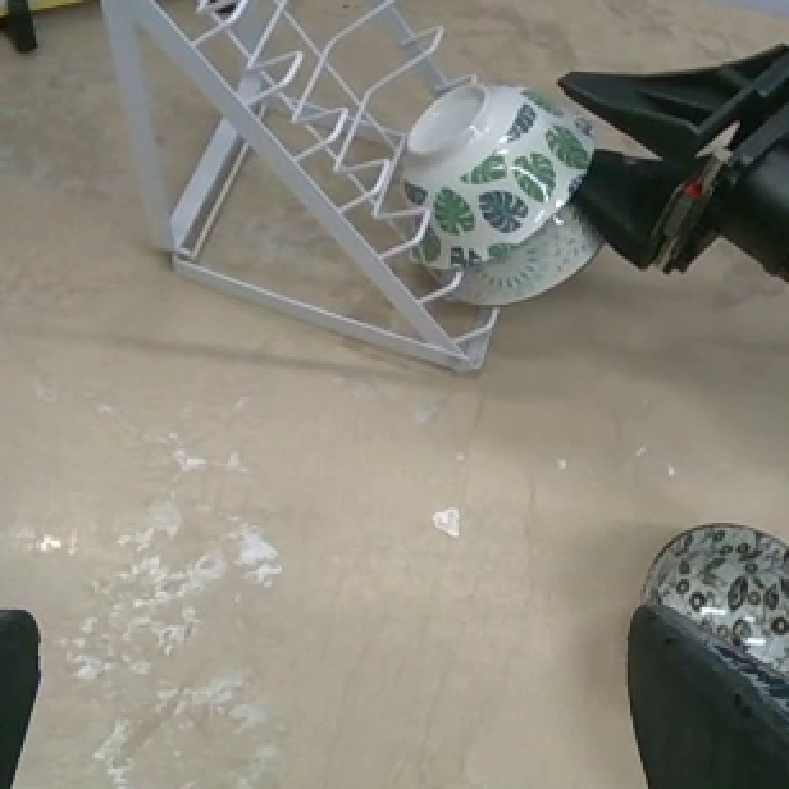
Question: To find the black-white bowl near x=746, y=600 in a copy of this photo flipped top-to-bottom, should you look on the right or left?
Answer: right

Question: Which way should the camera pan to push the black-white bowl near x=746, y=600 out of the frame as quickly as possible: right or left?
Answer: left

